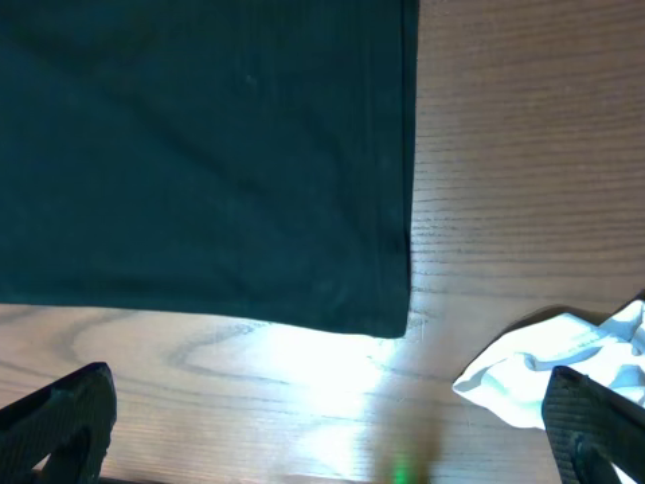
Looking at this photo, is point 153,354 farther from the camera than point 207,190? Yep.
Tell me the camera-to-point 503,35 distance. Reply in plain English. Somewhere near 18.9 cm.
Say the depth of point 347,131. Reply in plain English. About 22.3 cm.
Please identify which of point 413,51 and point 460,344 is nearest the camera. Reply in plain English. Point 413,51, it seems.
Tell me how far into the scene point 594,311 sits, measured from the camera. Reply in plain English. I'd say 24.1 cm.
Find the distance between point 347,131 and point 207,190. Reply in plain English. I'd say 9.0 cm.
